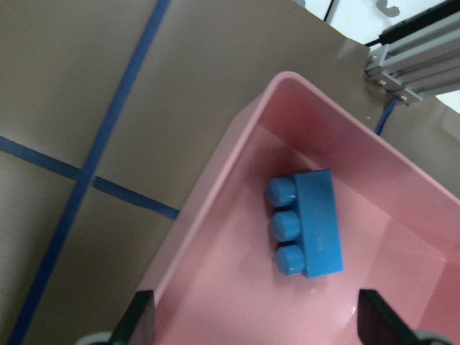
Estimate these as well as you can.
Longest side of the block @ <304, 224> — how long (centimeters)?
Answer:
9.7 centimeters
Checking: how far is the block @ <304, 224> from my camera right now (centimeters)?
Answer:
30.7 centimeters
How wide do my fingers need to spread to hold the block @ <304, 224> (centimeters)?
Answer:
6.4 centimeters
